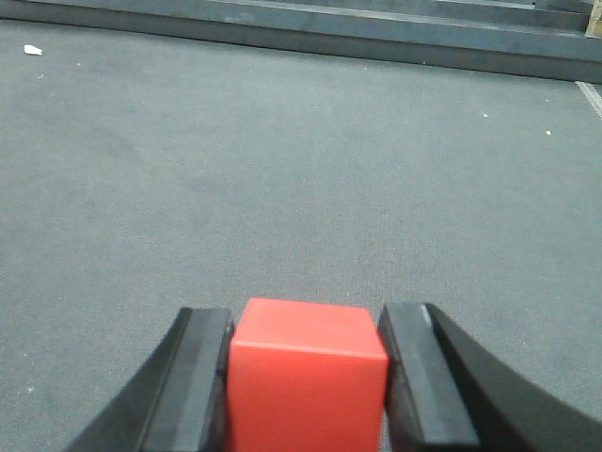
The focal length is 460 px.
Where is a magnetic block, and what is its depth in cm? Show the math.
Pixel: (308, 363)
Edges: (229, 373), (385, 386)
Size in the image = √((385 − 229)² + (386 − 373)²) = 157 px
Physical size ≈ 3.2 cm
Depth = focal length × physical size ÷ size in the image = 460 × 3.2 ÷ 157 = 9.4 cm
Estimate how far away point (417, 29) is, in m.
0.850
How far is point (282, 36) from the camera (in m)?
0.906
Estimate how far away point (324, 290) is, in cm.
45.7
